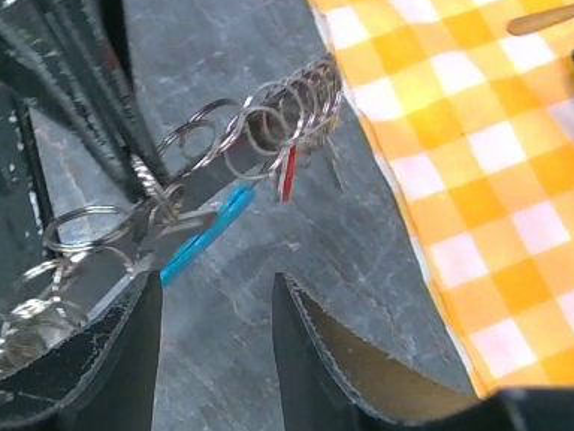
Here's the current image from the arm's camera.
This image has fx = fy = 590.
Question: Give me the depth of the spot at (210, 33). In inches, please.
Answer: 14.2 inches

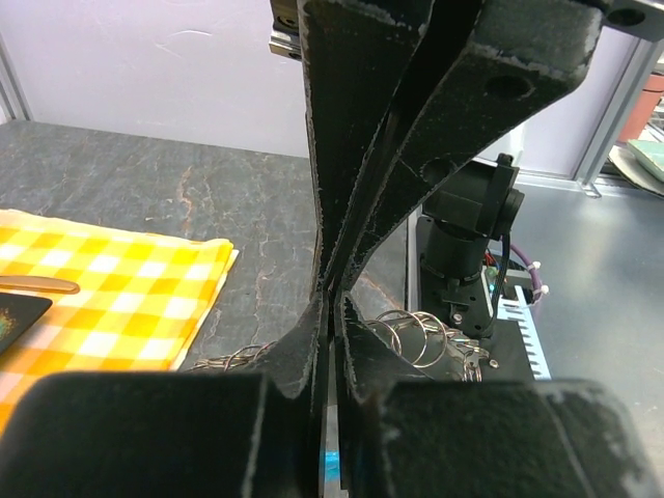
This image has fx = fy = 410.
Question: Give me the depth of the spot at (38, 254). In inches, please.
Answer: 17.0 inches

